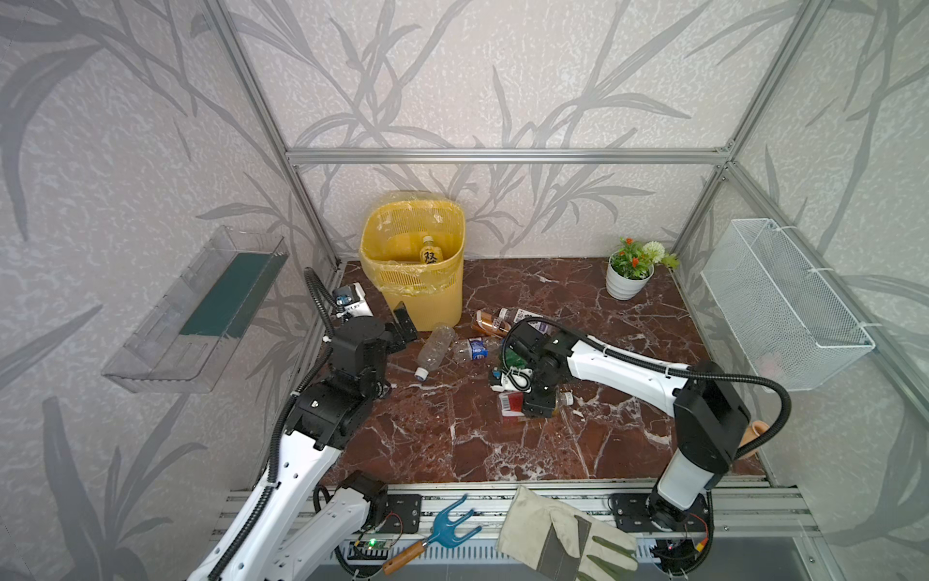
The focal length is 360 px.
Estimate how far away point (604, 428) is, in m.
0.873
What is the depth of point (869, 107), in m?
0.637
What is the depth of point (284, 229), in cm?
99.4
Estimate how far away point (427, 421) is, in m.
0.880
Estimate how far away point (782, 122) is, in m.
0.823
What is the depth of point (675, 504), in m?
0.627
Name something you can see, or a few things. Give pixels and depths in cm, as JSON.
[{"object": "clear crushed bottle white cap", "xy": [436, 349], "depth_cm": 95.1}, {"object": "white wire mesh basket", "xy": [799, 332], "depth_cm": 63.2}, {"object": "white pot with flowers", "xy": [629, 268], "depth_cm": 105.2}]
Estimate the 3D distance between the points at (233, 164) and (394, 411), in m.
0.682
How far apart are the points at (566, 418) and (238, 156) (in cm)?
99.3
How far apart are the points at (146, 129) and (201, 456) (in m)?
0.609
